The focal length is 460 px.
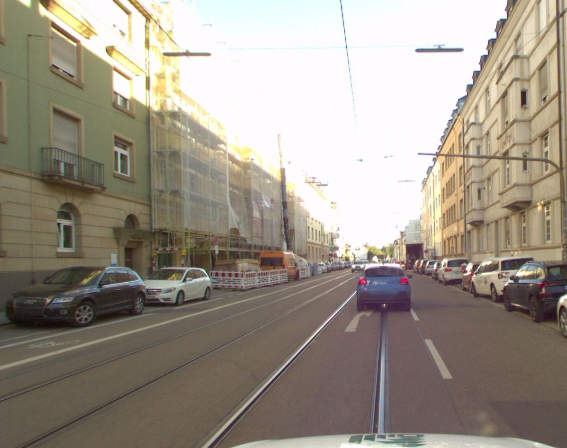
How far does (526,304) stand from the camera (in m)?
10.9

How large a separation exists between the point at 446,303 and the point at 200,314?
850cm

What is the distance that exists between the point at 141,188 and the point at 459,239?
3188 centimetres

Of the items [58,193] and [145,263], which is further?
[145,263]

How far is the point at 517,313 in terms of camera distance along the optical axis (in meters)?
12.4

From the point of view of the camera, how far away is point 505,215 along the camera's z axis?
26792 millimetres

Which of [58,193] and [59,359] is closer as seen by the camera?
[59,359]

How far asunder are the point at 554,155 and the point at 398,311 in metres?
11.4

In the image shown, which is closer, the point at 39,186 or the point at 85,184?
the point at 39,186

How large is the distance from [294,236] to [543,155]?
35404mm

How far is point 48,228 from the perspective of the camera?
62.5 feet

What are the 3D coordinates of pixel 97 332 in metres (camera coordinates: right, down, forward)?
(-4.28, 2.64, 12.11)

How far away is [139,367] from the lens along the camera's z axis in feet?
24.3

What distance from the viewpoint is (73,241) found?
20835 millimetres

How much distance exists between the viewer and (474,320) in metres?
11.0

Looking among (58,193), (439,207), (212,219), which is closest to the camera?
(58,193)

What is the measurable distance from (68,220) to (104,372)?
17.7 m

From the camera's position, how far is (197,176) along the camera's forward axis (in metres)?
27.7

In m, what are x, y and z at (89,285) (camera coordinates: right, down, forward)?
(-5.30, 1.80, 14.54)

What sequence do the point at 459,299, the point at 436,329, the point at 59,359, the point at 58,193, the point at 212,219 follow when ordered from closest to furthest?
the point at 59,359 < the point at 436,329 < the point at 459,299 < the point at 58,193 < the point at 212,219

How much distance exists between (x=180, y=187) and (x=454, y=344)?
65.8 ft

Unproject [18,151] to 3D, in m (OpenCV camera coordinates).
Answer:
(-8.57, -2.32, 18.05)

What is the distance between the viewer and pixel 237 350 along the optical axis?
8395 mm
